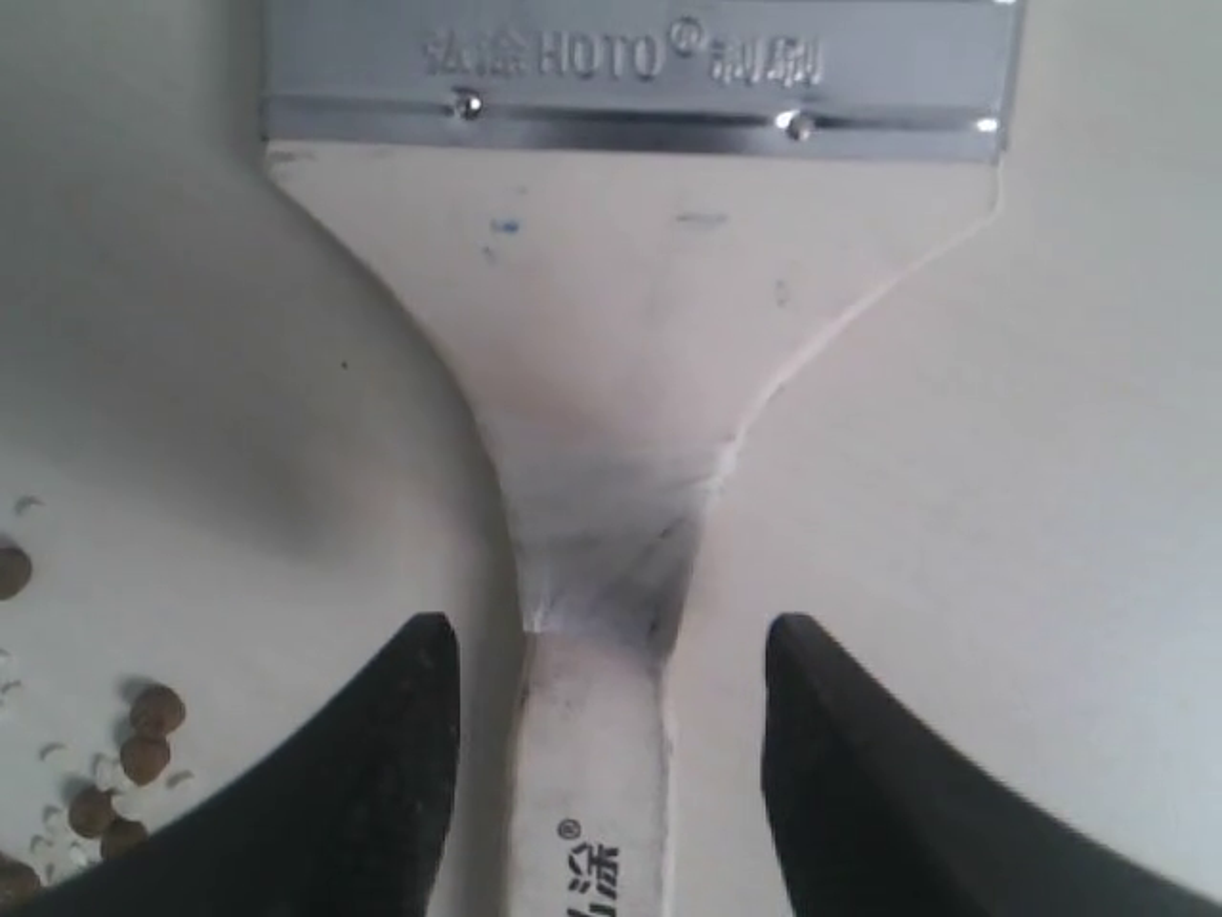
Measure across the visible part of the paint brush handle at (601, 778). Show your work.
Real size ≈ 2.3 cm
Opposite edges: (513, 774), (667, 781)
Size in pixels = √((667 − 513)² + (781 − 774)²) = 154 px
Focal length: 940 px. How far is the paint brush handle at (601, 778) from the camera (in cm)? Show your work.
Distance = focal length × real size / size in pixels = 940 × 2.3 / 154 = 14.0 cm
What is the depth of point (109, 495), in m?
0.15
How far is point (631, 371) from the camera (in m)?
0.13
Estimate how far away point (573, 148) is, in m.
0.12
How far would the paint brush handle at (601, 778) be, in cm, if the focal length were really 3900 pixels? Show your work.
Distance = focal length × real size / size in pixels = 3900 × 2.3 / 154 = 58.2 cm
